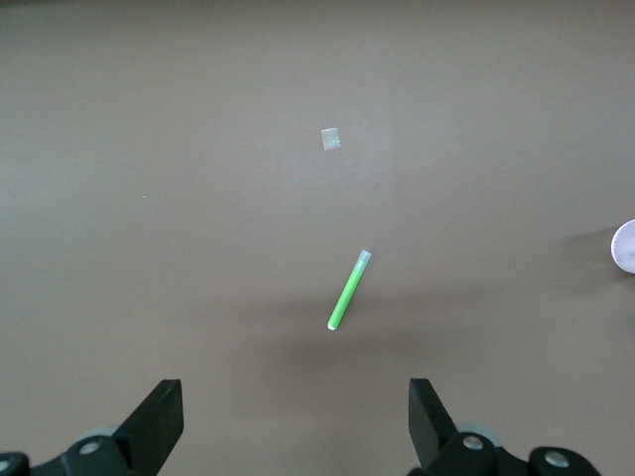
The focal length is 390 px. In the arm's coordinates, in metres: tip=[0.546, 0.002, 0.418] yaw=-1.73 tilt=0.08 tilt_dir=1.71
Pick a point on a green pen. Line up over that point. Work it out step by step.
Green pen: pixel (348, 289)
Going straight down, the gripper lands at: (335, 252)
Error right in the image ~ 0.020 m
Error up in the image ~ -0.055 m
Image right, in the arm's axes = (cos(yaw), sin(yaw)) = (cos(-1.73), sin(-1.73)) = (-0.159, -0.987)
Image up, in the arm's axes = (-sin(yaw), cos(yaw)) = (0.987, -0.159)
Move = error right * image right + error up * image up = 0.020 * (-0.159, -0.987) + (-0.055) * (0.987, -0.159) = (-0.057, -0.011) m
New position = tip + move = (0.546, 0.002) + (-0.057, -0.011) = (0.489, -0.009) m
Distance to move = sqrt((-0.057)**2 + (-0.011)**2) = 0.058 m
Lined up before moving (within 0.02 m)? 0.058 >= 0.02, so no
